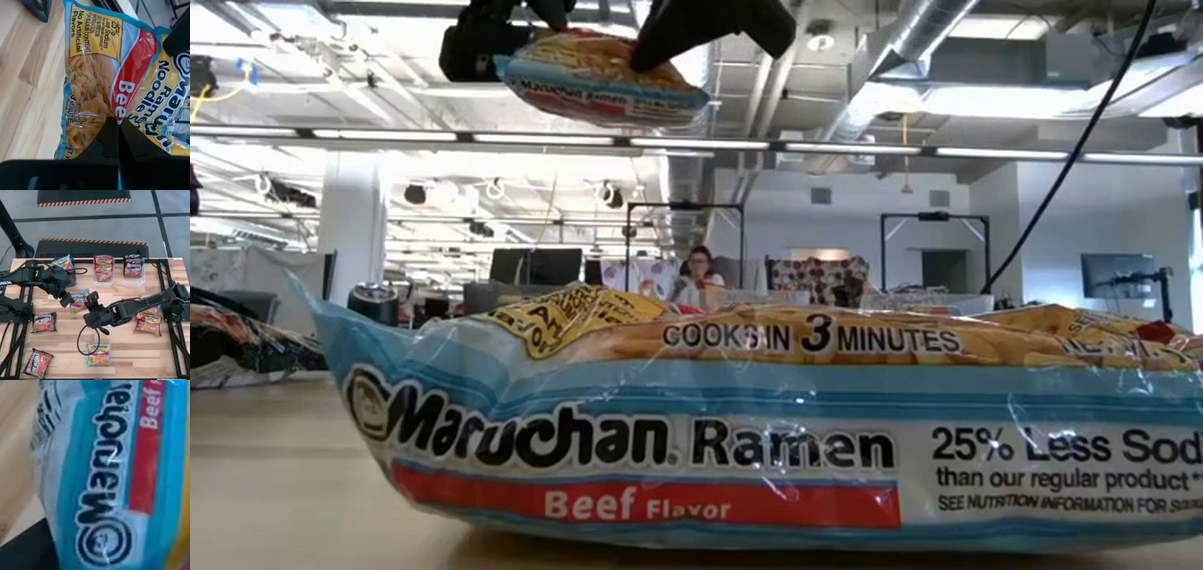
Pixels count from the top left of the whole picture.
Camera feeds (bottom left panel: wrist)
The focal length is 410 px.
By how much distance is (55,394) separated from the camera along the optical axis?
0.107 m

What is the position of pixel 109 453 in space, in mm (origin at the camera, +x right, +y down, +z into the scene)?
(3, -5, 98)

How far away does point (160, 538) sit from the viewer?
9.5 centimetres

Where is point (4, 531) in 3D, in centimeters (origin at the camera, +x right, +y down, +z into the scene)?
(-7.3, 4.5, 33.5)

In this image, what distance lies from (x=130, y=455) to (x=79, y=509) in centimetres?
1.7

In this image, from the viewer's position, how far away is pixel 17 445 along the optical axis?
1.121ft

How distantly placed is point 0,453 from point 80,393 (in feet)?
0.793

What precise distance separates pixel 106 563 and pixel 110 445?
27mm

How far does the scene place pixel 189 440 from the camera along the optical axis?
10.3 centimetres

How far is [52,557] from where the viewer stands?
0.089 m

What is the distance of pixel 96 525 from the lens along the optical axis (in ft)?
0.307

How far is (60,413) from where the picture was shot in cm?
10.4

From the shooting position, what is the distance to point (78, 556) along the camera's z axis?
0.092 m

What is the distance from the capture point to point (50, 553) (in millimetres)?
87

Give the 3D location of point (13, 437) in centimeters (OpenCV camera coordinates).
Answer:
(-6.7, -3.1, 34.0)
